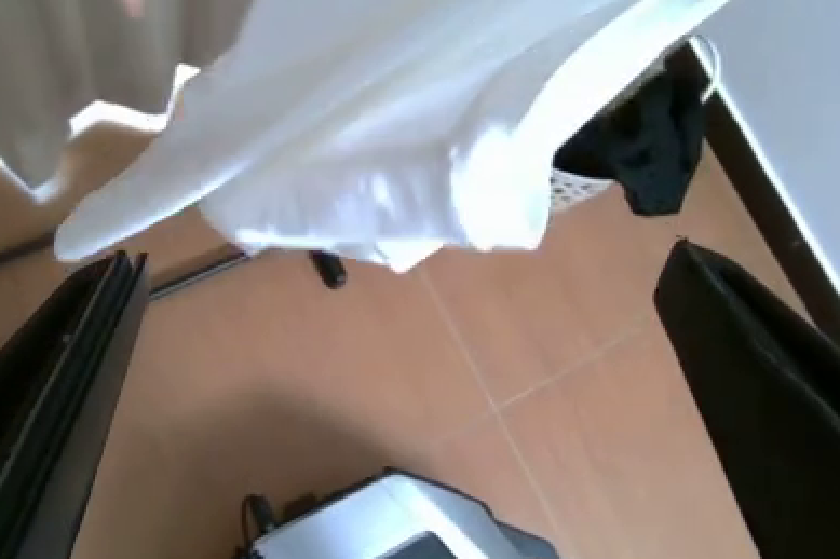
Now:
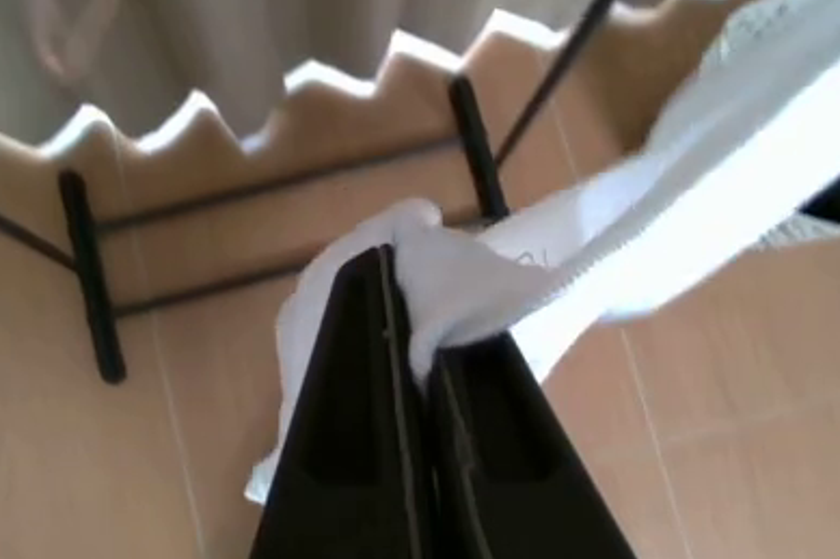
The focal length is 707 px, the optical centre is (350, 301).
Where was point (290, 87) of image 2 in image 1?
[78, 130]
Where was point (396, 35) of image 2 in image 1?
[180, 68]
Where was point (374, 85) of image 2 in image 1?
[166, 118]
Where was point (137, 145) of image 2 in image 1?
out of view
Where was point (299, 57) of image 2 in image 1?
[83, 99]
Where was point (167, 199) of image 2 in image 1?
out of view
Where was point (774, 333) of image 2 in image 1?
[567, 289]
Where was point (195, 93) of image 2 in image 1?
out of view
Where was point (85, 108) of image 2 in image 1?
out of view
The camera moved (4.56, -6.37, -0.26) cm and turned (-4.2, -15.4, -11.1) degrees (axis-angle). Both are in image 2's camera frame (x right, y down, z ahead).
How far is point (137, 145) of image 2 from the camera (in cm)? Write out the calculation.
Match in image 1: out of view, so can't triangulate
Depth by eye ≈ 132.6 cm
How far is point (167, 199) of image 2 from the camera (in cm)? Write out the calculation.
Match in image 1: out of view, so can't triangulate
Depth by eye ≈ 131.3 cm
